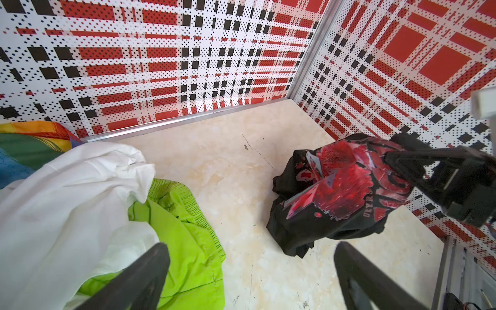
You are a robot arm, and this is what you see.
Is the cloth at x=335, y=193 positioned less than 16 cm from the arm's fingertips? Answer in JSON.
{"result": false}
